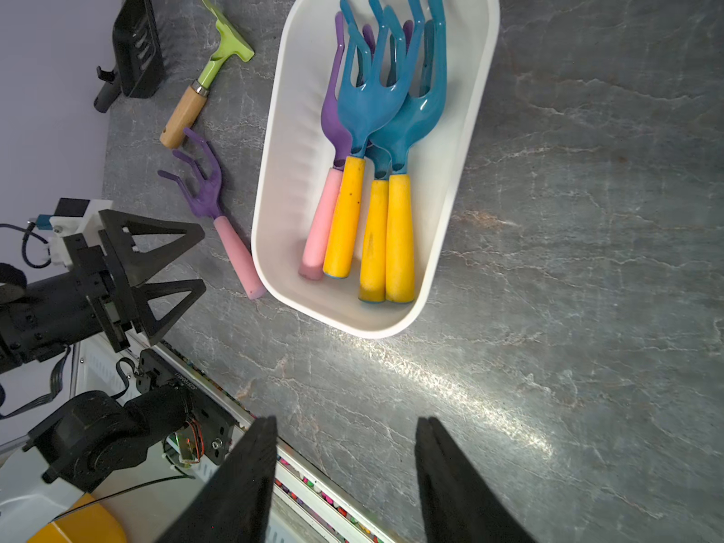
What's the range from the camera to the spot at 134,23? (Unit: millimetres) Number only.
371

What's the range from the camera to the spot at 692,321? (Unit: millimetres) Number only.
212

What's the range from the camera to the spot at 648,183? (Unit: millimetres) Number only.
213

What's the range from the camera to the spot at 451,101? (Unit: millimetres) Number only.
252

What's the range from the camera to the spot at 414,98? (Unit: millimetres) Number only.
235

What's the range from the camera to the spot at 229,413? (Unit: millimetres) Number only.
394

